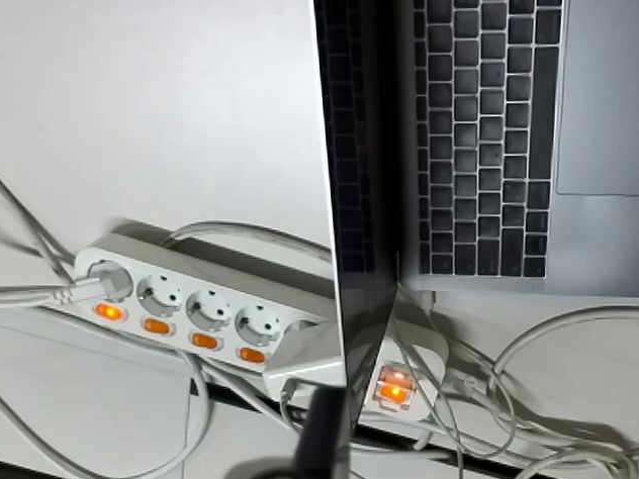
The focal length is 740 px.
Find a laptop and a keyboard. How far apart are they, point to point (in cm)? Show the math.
Laptop: at (546, 52), depth ≈ 51.4 cm
Keyboard: at (487, 9), depth ≈ 50.6 cm
Offset in the image plane ≈ 4.9 cm
Depth offset = 51.4 - 50.6 = 0.8 cm
Straight-line distance = √(offset in the image plane² + depth offset²) = √(4.9² + 0.8²) = 5.0 cm
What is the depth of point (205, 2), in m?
0.537
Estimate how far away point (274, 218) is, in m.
0.614
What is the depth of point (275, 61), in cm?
55.1
